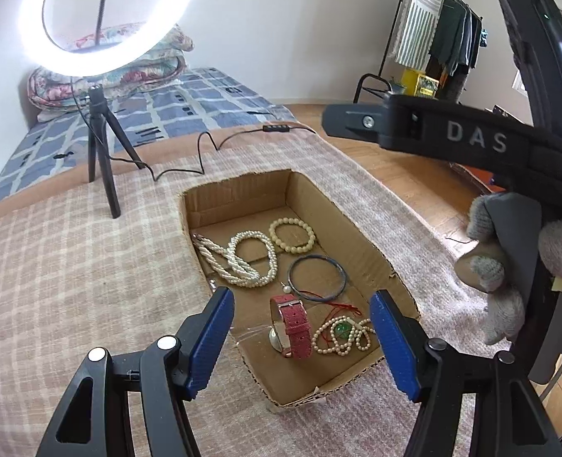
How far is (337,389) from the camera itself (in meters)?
0.156

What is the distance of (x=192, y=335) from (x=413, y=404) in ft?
0.812

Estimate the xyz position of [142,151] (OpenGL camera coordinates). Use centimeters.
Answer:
(-29.7, 16.2, -47.0)

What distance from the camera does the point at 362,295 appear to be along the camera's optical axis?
284 millimetres

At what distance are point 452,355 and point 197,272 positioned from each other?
27.2cm

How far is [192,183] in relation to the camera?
412 millimetres

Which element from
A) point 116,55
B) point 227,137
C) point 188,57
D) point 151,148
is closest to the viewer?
point 116,55

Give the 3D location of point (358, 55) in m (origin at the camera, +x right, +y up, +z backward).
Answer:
(0.621, 1.461, -1.721)

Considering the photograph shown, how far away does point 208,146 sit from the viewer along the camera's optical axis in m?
0.509

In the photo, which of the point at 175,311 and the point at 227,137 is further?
the point at 227,137

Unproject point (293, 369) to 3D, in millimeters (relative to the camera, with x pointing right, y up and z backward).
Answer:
(10, -134, -217)

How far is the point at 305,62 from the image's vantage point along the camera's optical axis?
1604mm

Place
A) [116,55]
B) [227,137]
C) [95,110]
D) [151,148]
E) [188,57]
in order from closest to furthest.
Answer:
[116,55], [95,110], [151,148], [227,137], [188,57]

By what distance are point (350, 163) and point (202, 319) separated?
0.479 metres

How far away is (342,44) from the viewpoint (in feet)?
5.239

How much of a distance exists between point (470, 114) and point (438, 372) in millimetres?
86

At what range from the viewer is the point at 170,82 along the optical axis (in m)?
0.920

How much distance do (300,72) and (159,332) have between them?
192.5cm

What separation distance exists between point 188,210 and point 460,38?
2379 mm

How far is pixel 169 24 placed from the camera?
0.779 ft

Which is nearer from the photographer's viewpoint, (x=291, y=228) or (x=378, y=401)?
(x=378, y=401)

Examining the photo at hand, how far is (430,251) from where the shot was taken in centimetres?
35.7

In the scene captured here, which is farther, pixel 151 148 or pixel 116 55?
pixel 151 148
